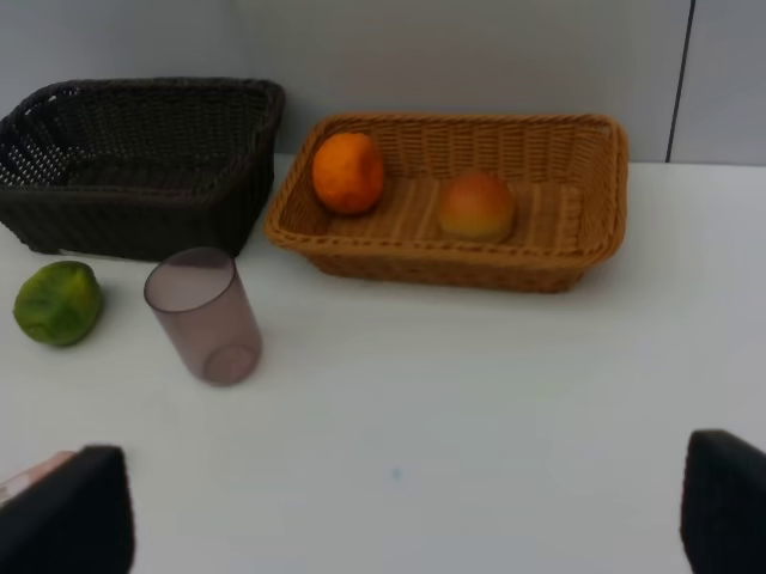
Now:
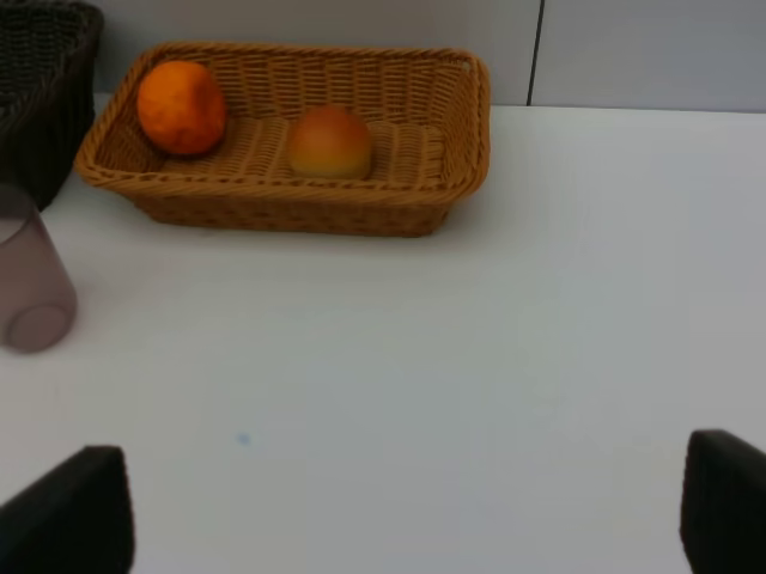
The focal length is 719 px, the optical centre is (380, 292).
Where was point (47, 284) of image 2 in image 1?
[242, 330]
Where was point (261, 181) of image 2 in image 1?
[416, 244]
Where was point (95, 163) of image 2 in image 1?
[279, 226]
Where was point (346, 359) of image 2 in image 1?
[487, 405]
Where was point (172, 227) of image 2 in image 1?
[337, 278]
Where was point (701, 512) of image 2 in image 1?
on the gripper
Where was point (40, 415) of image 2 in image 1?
[234, 438]
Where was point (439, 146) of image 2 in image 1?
[578, 205]
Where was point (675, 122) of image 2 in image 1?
out of view
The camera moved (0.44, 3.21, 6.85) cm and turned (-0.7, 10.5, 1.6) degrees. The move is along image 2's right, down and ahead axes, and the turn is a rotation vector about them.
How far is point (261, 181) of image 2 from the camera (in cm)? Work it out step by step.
Same point in image 1: (416, 244)
Lens distortion: small
Without the rotation = (416, 244) rotated by (0.7, -10.5, -1.6) degrees = (282, 236)
Parallax in y = 236 - 181 = 55 px
Pixels from centre = 236 - 292 = -56 px
Depth = (focal length · move down - pixels from centre · move ahead) / parallax = (719 · 3.21 - (-56) · 6.85) / 55 = (2307.99 - (-383.6)) / 55 = 2691.59 / 55 = 48.9 cm
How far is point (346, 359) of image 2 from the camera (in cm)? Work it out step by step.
Same point in image 1: (487, 405)
Lens distortion: small
Without the rotation = (487, 405) rotated by (0.7, -10.5, -1.6) degrees = (357, 394)
Parallax in y = 394 - 359 = 35 px
Pixels from centre = 394 - 292 = 102 px
Depth = (focal length · move down - pixels from centre · move ahead) / parallax = (719 · 3.21 - 102 · 6.85) / 35 = (2307.99 - 698.7) / 35 = 1609.29 / 35 = 46.0 cm
